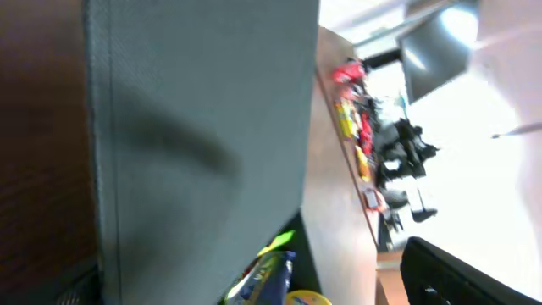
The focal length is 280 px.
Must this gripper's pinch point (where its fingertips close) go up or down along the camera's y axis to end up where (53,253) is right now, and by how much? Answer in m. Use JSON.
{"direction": "down", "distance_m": 0.023}

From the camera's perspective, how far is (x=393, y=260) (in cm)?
275.3

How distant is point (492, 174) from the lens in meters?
2.92

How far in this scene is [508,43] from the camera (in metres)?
2.79

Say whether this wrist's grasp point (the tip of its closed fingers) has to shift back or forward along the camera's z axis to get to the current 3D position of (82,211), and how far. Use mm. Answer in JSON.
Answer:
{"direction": "forward", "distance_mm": 78}

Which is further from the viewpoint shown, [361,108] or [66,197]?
[361,108]

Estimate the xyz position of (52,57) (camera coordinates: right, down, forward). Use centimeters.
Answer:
(-14.5, -6.3, 17.9)

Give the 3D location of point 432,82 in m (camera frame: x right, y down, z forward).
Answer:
(0.876, -0.388, 1.503)

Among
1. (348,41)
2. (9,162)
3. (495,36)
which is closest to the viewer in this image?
(9,162)

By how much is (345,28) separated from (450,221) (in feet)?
9.11

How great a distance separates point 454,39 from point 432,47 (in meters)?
0.14

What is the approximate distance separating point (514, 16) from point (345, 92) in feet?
8.81

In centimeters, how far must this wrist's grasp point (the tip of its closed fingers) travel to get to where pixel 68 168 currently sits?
15.1

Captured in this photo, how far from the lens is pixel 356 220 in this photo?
0.80 m

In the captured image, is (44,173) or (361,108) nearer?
(44,173)

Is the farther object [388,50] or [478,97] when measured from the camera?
[478,97]

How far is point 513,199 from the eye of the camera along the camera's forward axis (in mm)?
2875

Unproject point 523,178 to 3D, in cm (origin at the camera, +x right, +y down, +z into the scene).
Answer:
(261.1, 26.3, 283.5)

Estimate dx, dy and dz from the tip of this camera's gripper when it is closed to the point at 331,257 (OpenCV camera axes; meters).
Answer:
(0.116, 0.170, 0.443)

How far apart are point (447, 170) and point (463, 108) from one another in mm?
712

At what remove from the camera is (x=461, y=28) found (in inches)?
51.58

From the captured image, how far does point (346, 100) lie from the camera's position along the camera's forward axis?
3.273ft

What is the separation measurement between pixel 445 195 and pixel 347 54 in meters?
2.41

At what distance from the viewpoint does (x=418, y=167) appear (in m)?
1.30

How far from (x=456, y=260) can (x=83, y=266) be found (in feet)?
0.32

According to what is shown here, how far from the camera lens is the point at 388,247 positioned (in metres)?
3.33

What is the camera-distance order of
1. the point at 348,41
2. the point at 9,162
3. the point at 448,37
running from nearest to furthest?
the point at 9,162 < the point at 448,37 < the point at 348,41
